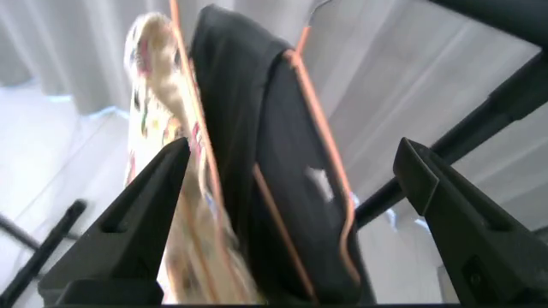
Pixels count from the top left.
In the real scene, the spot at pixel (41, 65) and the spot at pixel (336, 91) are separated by 123.2cm, point to point.
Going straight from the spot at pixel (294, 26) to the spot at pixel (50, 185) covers 110.3cm.
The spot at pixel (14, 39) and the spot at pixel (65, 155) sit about 49.1cm from each other.
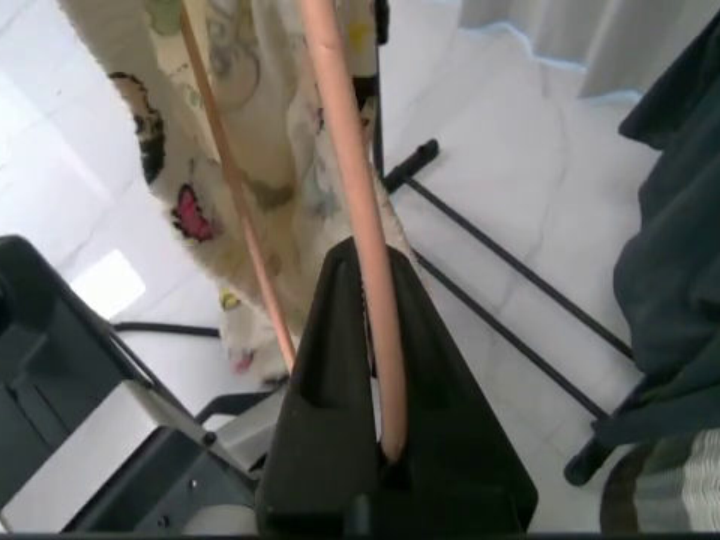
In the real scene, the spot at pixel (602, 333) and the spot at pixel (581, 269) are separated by 15.4cm, point to point.
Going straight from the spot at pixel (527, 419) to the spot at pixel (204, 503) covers 80.1cm.
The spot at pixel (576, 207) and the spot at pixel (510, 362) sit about 42.0cm from each other.
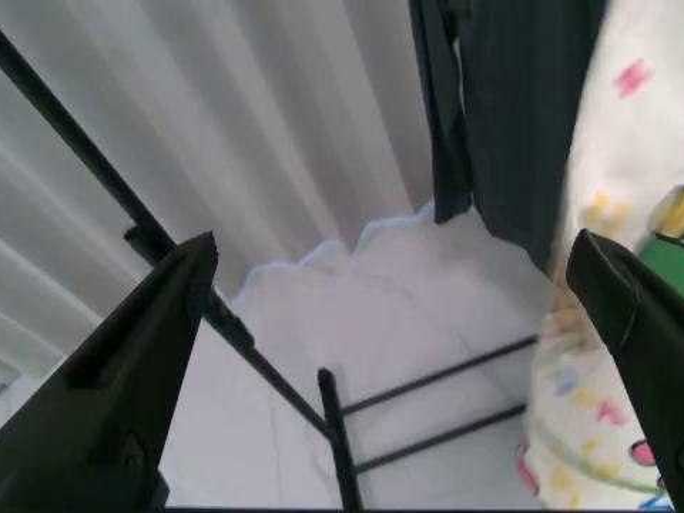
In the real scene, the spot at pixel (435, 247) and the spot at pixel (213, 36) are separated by 80.7cm, point to point.
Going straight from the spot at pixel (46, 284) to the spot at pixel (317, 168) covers 84.6cm.
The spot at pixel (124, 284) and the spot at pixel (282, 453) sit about 74.8cm from each other.
